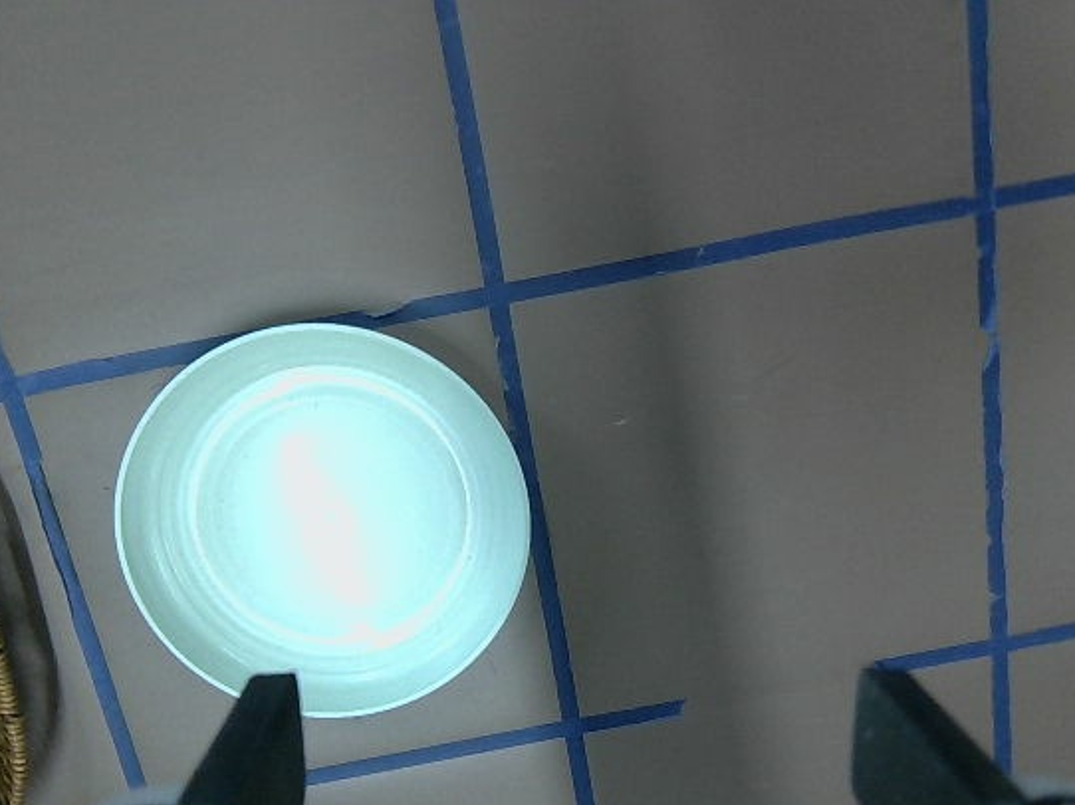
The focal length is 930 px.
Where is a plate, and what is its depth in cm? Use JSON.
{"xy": [324, 504], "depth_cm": 46.0}
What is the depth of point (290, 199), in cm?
42.7
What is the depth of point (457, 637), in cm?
47.5
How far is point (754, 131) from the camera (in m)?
0.431
